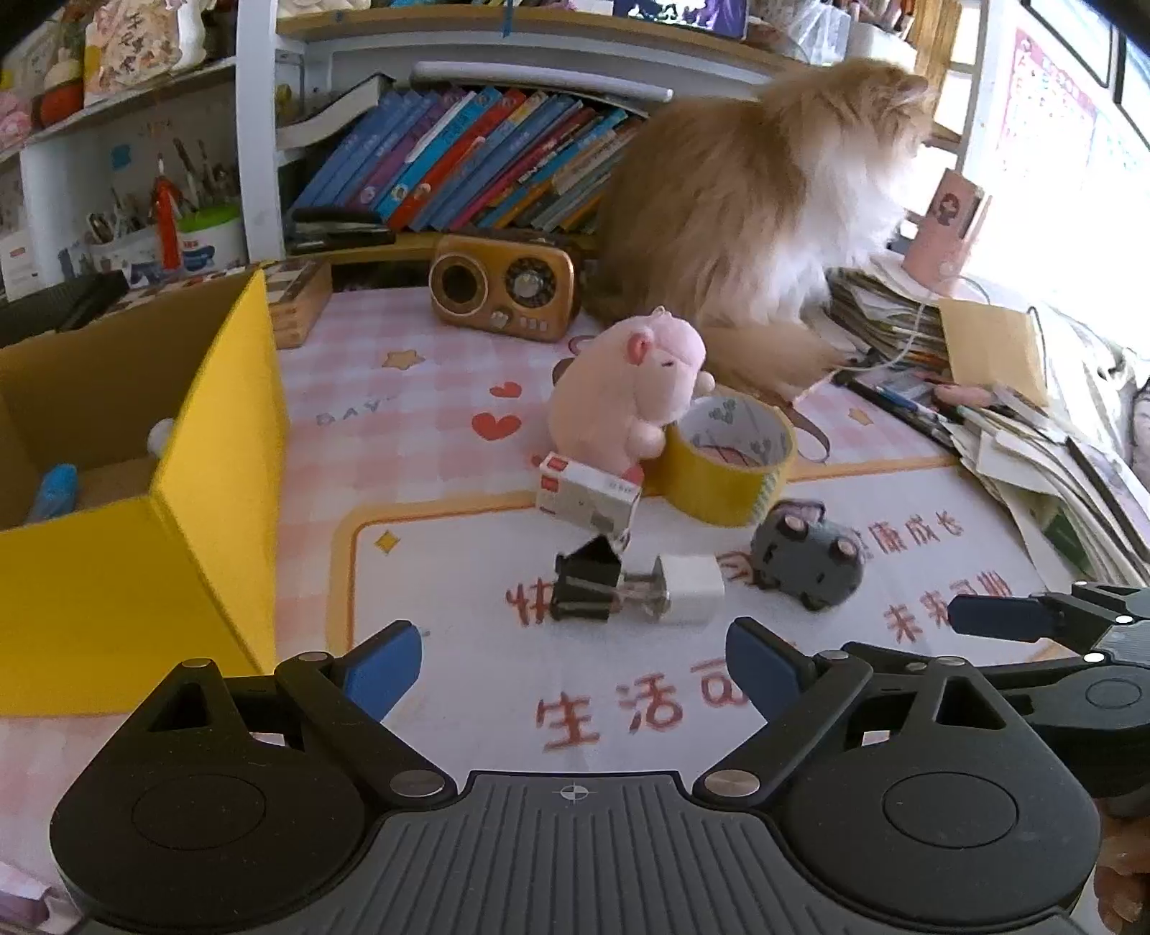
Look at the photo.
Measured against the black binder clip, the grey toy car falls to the right in the image.
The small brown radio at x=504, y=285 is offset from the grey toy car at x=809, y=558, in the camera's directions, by 177 mm to the left, 209 mm up and 177 mm forward.
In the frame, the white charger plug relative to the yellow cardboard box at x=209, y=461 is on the right.
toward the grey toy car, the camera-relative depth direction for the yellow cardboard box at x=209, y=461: farther
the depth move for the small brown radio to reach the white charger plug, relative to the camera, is closer
